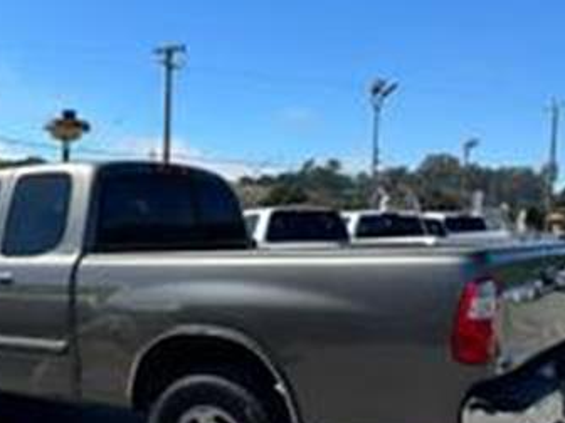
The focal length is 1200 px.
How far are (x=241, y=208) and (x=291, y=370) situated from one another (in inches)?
119

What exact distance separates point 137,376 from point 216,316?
2.47 feet

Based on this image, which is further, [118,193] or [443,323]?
[118,193]

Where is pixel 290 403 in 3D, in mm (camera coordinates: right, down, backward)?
(40, 979, -6083)

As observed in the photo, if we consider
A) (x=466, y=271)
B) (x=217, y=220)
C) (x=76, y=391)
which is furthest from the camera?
(x=217, y=220)

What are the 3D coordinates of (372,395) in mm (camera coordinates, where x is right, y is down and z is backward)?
(435, 890, -5809)

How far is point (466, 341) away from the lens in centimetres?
556

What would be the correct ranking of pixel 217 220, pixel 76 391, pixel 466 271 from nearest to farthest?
pixel 466 271
pixel 76 391
pixel 217 220

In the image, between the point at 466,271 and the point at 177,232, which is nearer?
the point at 466,271

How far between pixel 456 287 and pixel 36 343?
2.91m

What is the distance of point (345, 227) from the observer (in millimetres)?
18726

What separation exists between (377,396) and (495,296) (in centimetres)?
74

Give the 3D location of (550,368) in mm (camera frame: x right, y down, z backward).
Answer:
(1426, 840, -6489)

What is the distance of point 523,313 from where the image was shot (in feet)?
20.0

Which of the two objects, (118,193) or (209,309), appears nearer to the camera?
(209,309)

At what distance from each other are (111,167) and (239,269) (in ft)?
5.55

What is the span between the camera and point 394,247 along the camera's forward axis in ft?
19.5

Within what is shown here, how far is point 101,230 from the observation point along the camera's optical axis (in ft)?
24.0

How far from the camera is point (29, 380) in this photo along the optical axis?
735 centimetres

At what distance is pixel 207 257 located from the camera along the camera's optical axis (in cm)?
645

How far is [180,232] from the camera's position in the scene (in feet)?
26.2

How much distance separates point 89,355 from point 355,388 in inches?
72.7

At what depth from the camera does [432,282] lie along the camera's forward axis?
18.4 ft
